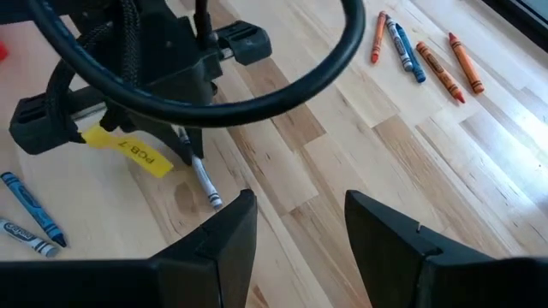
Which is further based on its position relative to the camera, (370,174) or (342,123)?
(342,123)

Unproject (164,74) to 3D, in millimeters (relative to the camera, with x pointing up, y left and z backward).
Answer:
(44, 63, -152)

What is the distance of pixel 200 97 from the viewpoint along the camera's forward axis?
0.556 feet

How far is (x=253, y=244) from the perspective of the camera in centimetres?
9.2

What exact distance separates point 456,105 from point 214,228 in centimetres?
33.4

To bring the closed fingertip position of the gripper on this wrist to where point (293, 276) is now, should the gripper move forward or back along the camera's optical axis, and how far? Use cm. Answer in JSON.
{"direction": "forward", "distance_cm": 12.2}

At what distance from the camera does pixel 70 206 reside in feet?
0.795

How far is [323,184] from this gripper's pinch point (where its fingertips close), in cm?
16.0

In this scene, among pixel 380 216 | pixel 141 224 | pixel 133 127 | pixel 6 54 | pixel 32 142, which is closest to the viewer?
pixel 380 216

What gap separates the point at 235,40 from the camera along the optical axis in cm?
22.1

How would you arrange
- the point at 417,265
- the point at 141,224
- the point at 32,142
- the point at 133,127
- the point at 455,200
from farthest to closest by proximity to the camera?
the point at 455,200, the point at 141,224, the point at 133,127, the point at 32,142, the point at 417,265

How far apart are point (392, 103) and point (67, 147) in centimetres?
33.7

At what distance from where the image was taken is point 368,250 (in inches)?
3.30

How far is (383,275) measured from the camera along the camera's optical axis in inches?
2.97

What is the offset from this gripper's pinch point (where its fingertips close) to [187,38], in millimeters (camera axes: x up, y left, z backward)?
(87, 65, -55)

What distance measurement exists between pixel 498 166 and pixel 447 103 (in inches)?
3.34

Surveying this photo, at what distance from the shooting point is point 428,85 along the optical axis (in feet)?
1.059

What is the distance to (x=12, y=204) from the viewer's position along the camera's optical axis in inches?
9.43

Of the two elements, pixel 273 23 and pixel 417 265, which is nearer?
pixel 417 265

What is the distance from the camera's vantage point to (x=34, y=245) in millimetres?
221

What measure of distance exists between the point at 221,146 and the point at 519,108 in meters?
0.341

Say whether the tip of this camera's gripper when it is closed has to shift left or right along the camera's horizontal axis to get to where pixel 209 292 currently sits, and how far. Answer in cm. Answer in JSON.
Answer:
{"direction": "left", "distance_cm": 2.4}

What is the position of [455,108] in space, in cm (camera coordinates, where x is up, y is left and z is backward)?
(5.1, -19.8, -31.2)

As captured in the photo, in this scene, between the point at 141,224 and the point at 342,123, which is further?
the point at 342,123

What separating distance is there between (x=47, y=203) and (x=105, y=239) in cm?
6.5

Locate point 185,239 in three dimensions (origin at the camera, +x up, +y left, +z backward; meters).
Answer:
(-0.020, 0.022, -0.066)

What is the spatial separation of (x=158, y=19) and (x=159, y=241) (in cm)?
17.4
